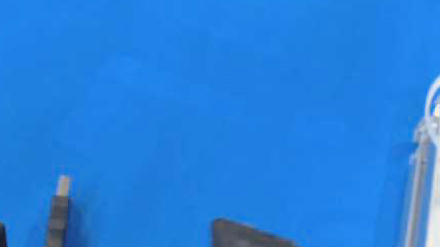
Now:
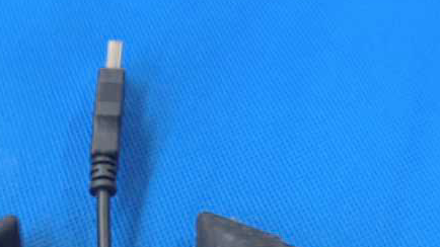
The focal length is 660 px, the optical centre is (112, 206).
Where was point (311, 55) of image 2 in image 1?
[201, 193]
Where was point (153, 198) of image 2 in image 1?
out of view
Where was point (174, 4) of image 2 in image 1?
[109, 150]
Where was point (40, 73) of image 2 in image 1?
[10, 193]
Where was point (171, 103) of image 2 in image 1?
[102, 222]
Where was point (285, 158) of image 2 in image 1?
out of view
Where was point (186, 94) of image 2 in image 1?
[112, 216]
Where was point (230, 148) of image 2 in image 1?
out of view
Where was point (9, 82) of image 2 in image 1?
out of view
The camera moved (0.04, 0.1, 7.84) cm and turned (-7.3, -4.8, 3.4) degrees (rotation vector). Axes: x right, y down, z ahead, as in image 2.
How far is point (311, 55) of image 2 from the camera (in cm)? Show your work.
In image 1: (201, 193)
Lens distortion: small
Corrected for the turn = (201, 193) rotated by (7.3, 4.8, -3.4) degrees = (256, 100)
Parallax in x = 256 − 311 = -55 px
Pixels from centre = 256 − 112 = 144 px
Depth = (focal length × move right − pixels from centre × move ahead) ÷ parallax = (660 × 0.04 − 144 × 7.84) ÷ (-55) = (26.4 − 1128.96) ÷ (-55) = -1102.56 ÷ (-55) = 20.0 cm
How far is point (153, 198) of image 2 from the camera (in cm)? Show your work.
In image 1: out of view, so can't triangulate
Estimated depth ≈ 17.4 cm
